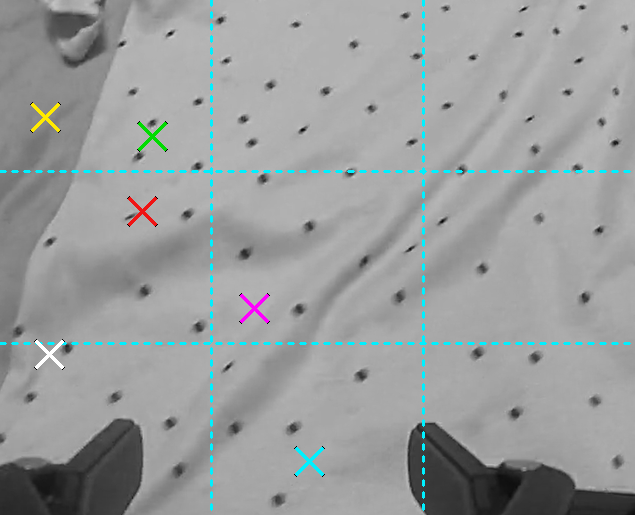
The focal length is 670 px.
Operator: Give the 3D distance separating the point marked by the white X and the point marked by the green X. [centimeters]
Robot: Around 11.6cm.
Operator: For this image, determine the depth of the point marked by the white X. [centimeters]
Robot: Around 25.4cm.
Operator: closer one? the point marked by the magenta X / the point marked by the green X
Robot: The point marked by the magenta X.
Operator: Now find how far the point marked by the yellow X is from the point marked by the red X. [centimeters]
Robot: Around 8.7cm.
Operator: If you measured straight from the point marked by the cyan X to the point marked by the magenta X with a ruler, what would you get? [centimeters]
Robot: Around 6.6cm.
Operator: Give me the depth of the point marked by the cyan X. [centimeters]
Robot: Around 23.4cm.
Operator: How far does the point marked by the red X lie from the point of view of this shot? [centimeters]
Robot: Around 28.5cm.
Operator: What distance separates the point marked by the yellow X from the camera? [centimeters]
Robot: Around 31.5cm.
